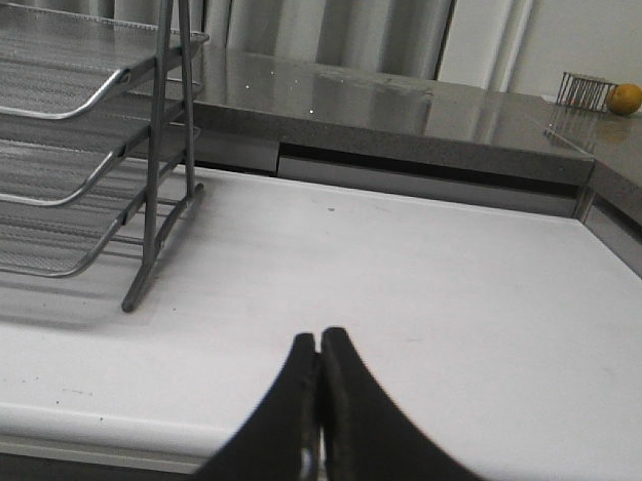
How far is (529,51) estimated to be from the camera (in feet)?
3.841

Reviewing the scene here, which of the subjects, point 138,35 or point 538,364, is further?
point 138,35

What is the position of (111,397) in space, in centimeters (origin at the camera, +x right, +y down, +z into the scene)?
(-14.1, 10.6, 34.4)

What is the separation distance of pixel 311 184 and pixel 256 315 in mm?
333

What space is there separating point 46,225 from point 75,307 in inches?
5.04

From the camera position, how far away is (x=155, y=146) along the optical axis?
0.438 meters

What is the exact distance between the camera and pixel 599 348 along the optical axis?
47.9 centimetres

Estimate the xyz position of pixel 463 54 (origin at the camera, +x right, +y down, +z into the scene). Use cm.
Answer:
(32.9, -42.9, 117.1)

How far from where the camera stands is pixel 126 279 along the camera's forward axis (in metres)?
0.465

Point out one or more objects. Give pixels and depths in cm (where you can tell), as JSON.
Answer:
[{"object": "orange fruit", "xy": [625, 97], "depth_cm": 111.0}, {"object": "small wire basket", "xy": [583, 91]}]

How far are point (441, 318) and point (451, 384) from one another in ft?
0.290

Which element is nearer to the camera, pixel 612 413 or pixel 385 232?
pixel 612 413

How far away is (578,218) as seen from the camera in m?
0.760

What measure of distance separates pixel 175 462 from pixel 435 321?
257 millimetres

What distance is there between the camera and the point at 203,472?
64 mm

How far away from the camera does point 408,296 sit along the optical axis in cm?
50.8

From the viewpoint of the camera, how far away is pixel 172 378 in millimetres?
366

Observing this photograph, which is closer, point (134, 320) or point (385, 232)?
point (134, 320)
